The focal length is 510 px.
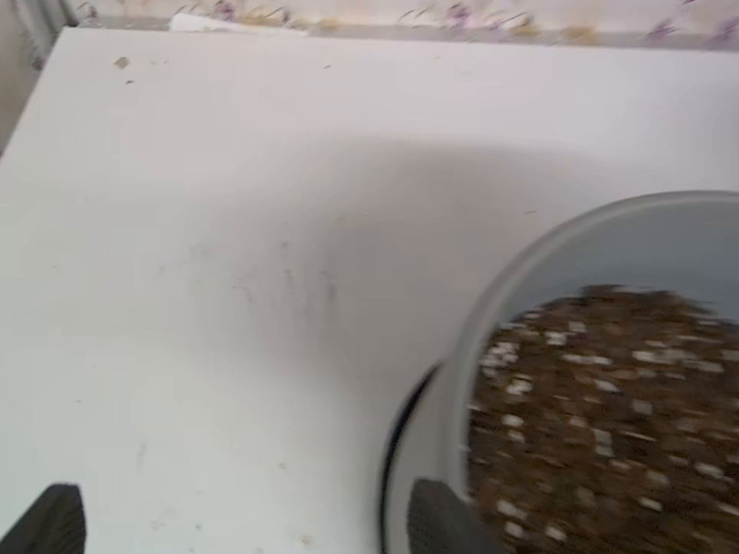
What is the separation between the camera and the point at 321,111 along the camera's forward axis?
440mm

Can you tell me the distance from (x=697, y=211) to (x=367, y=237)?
212 millimetres

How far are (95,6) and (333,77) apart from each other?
0.284 metres

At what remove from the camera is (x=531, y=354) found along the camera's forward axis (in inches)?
9.76

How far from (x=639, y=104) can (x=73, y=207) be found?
0.469 meters

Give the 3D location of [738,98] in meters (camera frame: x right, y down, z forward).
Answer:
(0.288, -0.139, 0.484)

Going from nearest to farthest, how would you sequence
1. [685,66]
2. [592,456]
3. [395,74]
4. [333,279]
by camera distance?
[592,456]
[333,279]
[395,74]
[685,66]

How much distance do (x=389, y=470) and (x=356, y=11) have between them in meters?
0.400

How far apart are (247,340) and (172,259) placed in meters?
0.084

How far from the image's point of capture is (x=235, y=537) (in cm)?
29.6

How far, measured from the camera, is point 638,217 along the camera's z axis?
210 millimetres

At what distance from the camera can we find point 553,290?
0.247 metres

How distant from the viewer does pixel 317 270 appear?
37.3 centimetres

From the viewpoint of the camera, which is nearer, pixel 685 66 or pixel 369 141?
pixel 369 141

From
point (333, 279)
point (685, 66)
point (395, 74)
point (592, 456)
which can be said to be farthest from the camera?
point (685, 66)

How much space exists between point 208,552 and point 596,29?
53.3cm

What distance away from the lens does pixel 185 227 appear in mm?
377

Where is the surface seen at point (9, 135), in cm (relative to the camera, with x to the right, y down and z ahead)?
(-36.6, -13.4, 45.0)

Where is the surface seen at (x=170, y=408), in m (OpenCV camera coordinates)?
(-0.128, 0.079, 0.320)

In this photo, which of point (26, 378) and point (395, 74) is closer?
point (26, 378)

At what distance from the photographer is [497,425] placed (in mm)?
234

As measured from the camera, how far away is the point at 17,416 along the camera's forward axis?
0.303 m

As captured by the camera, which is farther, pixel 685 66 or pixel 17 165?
pixel 685 66
